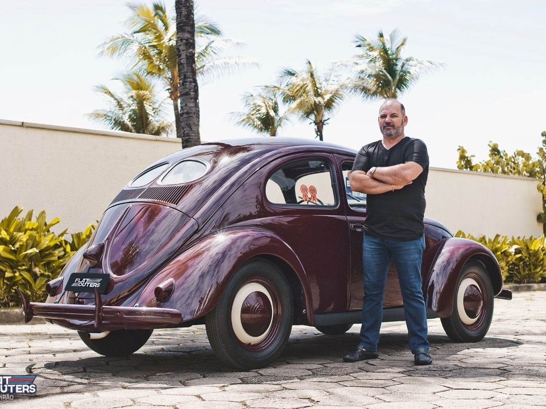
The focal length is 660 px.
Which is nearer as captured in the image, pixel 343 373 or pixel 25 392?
pixel 25 392

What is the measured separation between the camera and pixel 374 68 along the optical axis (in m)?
38.0

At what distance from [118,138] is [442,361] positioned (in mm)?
8184

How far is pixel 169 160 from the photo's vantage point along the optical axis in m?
5.39

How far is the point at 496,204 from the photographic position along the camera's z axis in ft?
67.9

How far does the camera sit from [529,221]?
2203cm

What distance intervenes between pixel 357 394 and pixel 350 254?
1704 mm

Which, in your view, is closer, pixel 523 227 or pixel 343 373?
pixel 343 373

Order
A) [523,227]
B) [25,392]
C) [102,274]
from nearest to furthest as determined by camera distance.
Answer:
[25,392]
[102,274]
[523,227]

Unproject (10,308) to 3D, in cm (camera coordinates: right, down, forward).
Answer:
(-321, 128, 812)

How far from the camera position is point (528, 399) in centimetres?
365

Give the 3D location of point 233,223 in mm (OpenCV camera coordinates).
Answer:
(-285, 135, 4785)

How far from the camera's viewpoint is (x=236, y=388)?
3.97m

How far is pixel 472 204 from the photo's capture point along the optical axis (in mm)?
19766

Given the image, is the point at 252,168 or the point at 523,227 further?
the point at 523,227

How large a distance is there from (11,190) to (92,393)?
7476mm

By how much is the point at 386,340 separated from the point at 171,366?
2.43 metres

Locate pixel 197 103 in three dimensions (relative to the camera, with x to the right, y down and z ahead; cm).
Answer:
(-123, -164, 1077)

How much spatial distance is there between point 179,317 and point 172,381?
0.44 meters

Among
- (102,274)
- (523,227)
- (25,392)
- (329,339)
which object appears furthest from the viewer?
(523,227)

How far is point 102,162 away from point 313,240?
7241 millimetres

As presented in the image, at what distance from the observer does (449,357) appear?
5.21 meters

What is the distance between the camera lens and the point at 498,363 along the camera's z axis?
4.89m
